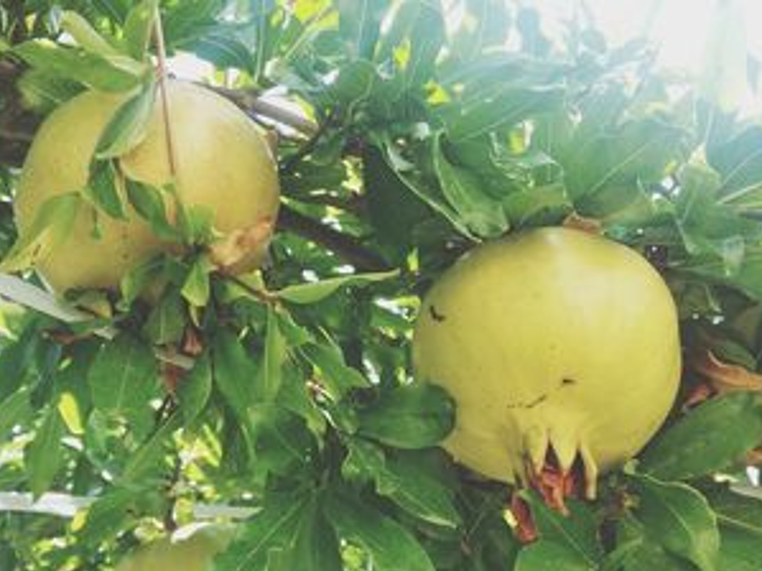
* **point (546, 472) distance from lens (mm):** 550
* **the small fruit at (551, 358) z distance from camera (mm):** 532
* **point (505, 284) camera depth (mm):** 540
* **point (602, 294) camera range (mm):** 534
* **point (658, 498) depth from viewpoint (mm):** 559
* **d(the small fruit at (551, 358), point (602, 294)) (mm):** 24
